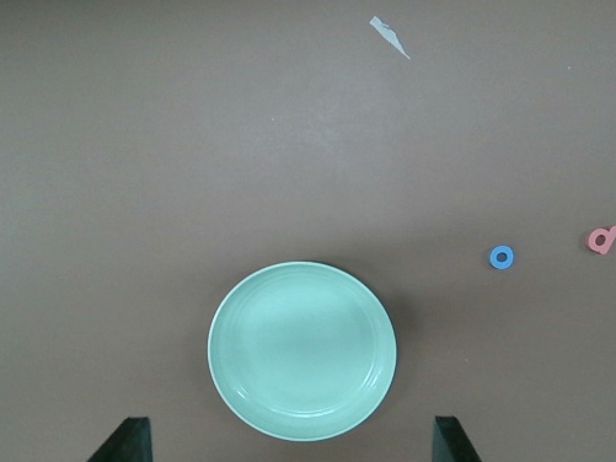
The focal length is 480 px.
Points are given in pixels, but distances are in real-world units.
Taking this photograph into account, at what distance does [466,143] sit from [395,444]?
1.115 ft

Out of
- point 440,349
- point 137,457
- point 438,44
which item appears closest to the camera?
point 137,457

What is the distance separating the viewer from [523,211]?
490 millimetres

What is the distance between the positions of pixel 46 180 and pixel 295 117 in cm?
27.6

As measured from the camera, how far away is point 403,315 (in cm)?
51.0

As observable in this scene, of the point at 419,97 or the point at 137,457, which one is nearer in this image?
the point at 137,457

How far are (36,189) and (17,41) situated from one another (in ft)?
0.500

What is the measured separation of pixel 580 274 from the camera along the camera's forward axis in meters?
0.493

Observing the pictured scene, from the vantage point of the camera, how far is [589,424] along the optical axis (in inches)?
20.06

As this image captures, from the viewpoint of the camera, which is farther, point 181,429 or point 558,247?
point 181,429

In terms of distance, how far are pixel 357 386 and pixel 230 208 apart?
0.236 metres

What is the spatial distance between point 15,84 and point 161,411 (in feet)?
1.264

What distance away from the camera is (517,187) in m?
0.488

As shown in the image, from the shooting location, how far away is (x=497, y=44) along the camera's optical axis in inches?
18.67

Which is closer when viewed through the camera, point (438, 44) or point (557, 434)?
point (438, 44)

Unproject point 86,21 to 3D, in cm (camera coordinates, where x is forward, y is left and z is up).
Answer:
(49.7, 22.5, 21.3)

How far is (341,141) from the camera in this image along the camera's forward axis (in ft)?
1.623

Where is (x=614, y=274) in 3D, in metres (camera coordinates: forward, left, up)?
(0.491, -0.325, -0.046)

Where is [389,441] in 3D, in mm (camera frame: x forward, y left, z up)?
(526, -92, -238)

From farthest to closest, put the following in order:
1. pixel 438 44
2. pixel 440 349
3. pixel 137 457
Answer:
pixel 440 349, pixel 438 44, pixel 137 457

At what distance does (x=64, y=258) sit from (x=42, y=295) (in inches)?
1.99

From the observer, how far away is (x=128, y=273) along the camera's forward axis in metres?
0.524

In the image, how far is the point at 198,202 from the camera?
1.675 ft
